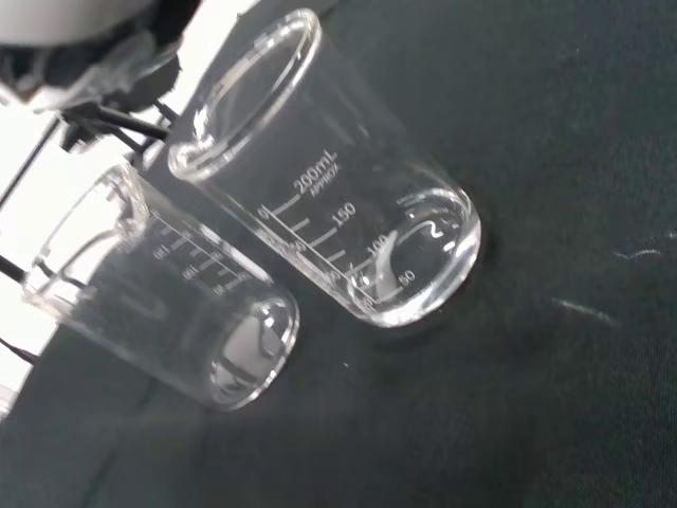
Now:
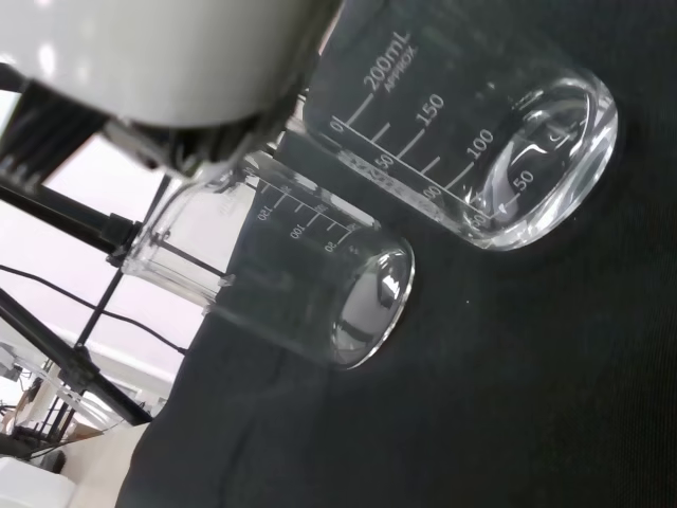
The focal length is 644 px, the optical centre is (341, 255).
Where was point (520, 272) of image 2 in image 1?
[394, 347]
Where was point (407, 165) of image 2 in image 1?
[317, 253]
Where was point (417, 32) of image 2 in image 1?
[342, 152]
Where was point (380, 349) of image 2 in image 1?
[260, 396]
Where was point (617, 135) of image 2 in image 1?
[479, 247]
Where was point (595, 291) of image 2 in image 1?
[453, 377]
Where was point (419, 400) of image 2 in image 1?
[296, 448]
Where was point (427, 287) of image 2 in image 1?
[310, 341]
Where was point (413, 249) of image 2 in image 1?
[297, 303]
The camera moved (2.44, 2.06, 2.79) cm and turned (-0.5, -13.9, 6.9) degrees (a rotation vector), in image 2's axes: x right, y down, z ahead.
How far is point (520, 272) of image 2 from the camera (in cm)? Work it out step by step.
In image 1: (394, 347)
Lens distortion: small
Without the rotation = (394, 347) rotated by (0.5, 13.9, -6.9) degrees = (568, 329)
Shift in y = 329 - 272 = 57 px
Pixels from centre = 329 - 255 = 74 px
Depth = (focal length * move down - pixels from centre * move ahead) / shift = (644 * 2.06 - 74 * 2.79) / 57 = (1326.64 - 206.46) / 57 = 1120.18 / 57 = 19.7 cm
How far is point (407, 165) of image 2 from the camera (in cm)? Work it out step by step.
In image 1: (317, 253)
Lens distortion: small
Without the rotation = (317, 253) rotated by (0.5, 13.9, -6.9) degrees = (474, 241)
Shift in y = 241 - 165 = 76 px
Pixels from centre = 241 - 255 = -14 px
Depth = (focal length * move down - pixels from centre * move ahead) / shift = (644 * 2.06 - (-14) * 2.79) / 76 = (1326.64 - (-39.06)) / 76 = 1365.7 / 76 = 18.0 cm
